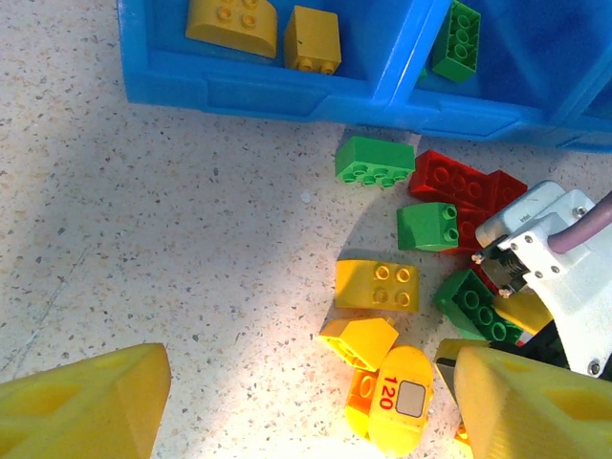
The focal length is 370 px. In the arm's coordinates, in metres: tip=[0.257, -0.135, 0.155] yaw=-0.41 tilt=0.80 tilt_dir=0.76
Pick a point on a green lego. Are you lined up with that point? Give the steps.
Green lego: at (370, 162)
Where the gripper would land if lowered straight down: (223, 340)
Error right in the picture ≈ 0.085 m
Error up in the picture ≈ 0.115 m
Picture right, in the arm's axes = (cos(yaw), sin(yaw)) = (cos(-0.41), sin(-0.41)) = (0.917, -0.399)
Picture up, in the arm's axes = (-sin(yaw), cos(yaw)) = (0.399, 0.917)
Move = error right × picture right + error up × picture up = 0.085 × (0.917, -0.399) + 0.115 × (0.399, 0.917) = (0.124, 0.072) m
Target = tip + move = (0.257, -0.135) + (0.124, 0.072) = (0.381, -0.063) m
Distance to move = √(0.124² + 0.072²) = 0.143 m
Lined up (within 0.02 m)? 0.143 ≥ 0.02, so no
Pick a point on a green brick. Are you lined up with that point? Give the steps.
Green brick: at (426, 225)
Where the gripper would land if lowered straight down: (223, 340)
Error right in the picture ≈ 0.133 m
Error up in the picture ≈ 0.078 m
Picture right, in the arm's axes = (cos(yaw), sin(yaw)) = (cos(-0.41), sin(-0.41)) = (0.917, -0.399)
Picture up, in the arm's axes = (-sin(yaw), cos(yaw)) = (0.399, 0.917)
Move = error right × picture right + error up × picture up = 0.133 × (0.917, -0.399) + 0.078 × (0.399, 0.917) = (0.153, 0.018) m
Target = tip + move = (0.257, -0.135) + (0.153, 0.018) = (0.410, -0.117) m
Distance to move = √(0.153² + 0.018²) = 0.154 m
Lined up (within 0.02 m)? 0.154 ≥ 0.02, so no
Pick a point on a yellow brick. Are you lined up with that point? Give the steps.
Yellow brick: at (311, 38)
Where the gripper would land if lowered straight down: (223, 340)
Error right in the picture ≈ 0.040 m
Error up in the picture ≈ 0.196 m
Picture right, in the arm's axes = (cos(yaw), sin(yaw)) = (cos(-0.41), sin(-0.41)) = (0.917, -0.399)
Picture up, in the arm's axes = (-sin(yaw), cos(yaw)) = (0.399, 0.917)
Move = error right × picture right + error up × picture up = 0.040 × (0.917, -0.399) + 0.196 × (0.399, 0.917) = (0.115, 0.164) m
Target = tip + move = (0.257, -0.135) + (0.115, 0.164) = (0.372, 0.029) m
Distance to move = √(0.115² + 0.164²) = 0.200 m
Lined up (within 0.02 m)? 0.200 ≥ 0.02, so no
